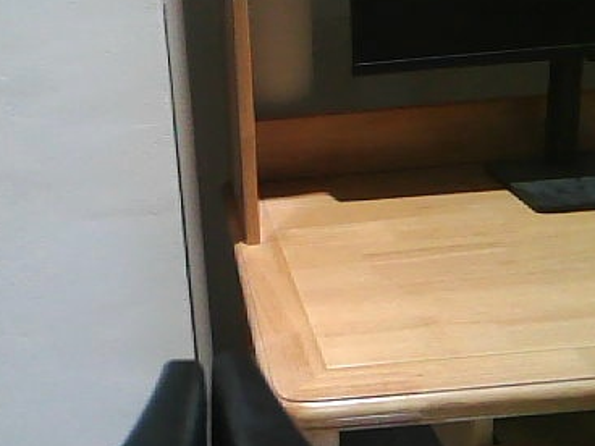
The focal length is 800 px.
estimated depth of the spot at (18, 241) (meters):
0.785
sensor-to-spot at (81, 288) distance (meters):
0.812
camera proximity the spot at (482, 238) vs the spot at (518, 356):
spot at (518, 356)
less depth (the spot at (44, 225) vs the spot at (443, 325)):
spot at (443, 325)
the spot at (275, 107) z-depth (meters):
1.040
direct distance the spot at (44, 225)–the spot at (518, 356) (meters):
0.456
